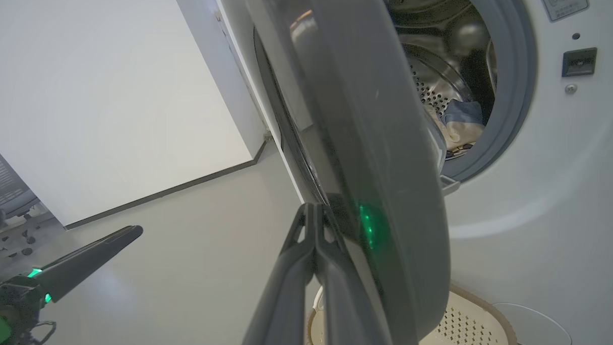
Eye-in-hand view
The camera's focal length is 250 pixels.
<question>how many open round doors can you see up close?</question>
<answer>there's one open round door.</answer>
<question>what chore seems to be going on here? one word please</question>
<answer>laundry</answer>
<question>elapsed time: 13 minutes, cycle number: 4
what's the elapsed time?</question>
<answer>13 minutes</answer>
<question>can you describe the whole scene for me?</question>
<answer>a white front-loading machine stands with its round grey door open, and some blue and beige fabric sits inside the metal drum. a grey gripper is right by the door's edge, with another dark robot arm off to the left. a beige basket with holes in it is down below.</answer>
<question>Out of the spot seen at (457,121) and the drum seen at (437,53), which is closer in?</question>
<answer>The spot seen at (457,121)</answer>
